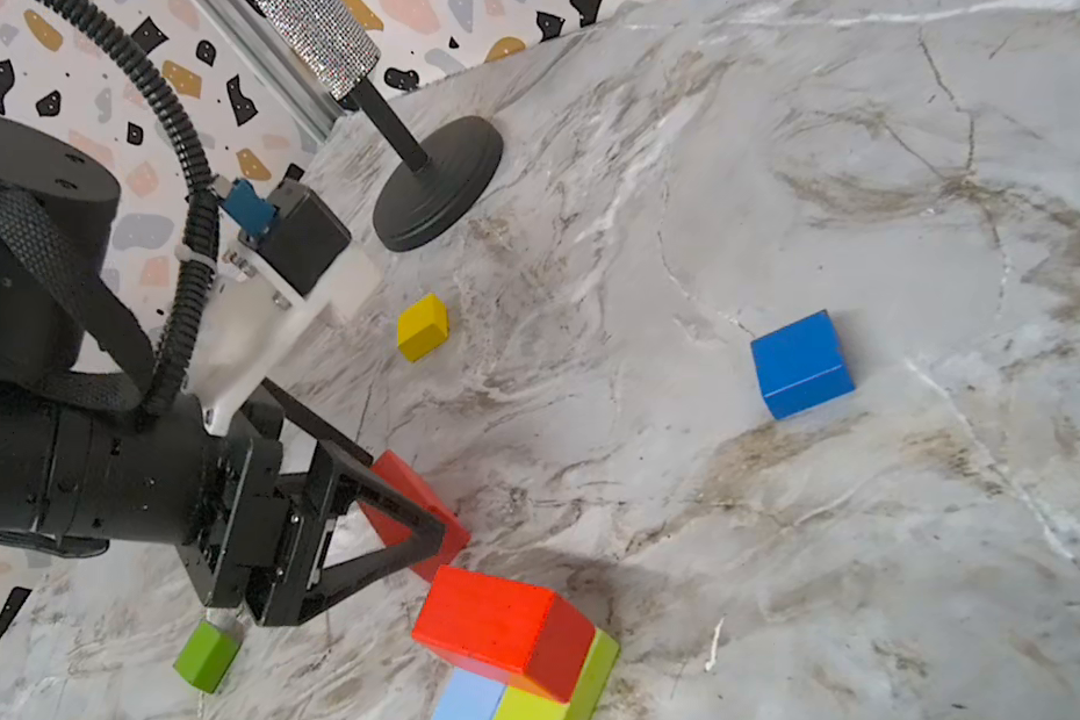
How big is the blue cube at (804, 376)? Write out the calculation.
True size ≈ 3.2 cm
Edges: (785, 326), (815, 406)
Size in the image = √((815 - 785)² + (406 - 326)²) = 85 px
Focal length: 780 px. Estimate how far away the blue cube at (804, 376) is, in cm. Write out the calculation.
Distance = focal length × true size / size in the image = 780 × 3.2 / 85 = 29.4 cm
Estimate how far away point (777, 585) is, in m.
0.266
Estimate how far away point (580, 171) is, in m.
0.483
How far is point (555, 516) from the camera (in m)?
0.347
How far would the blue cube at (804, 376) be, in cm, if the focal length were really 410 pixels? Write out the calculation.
Distance = focal length × true size / size in the image = 410 × 3.2 / 85 = 15.4 cm
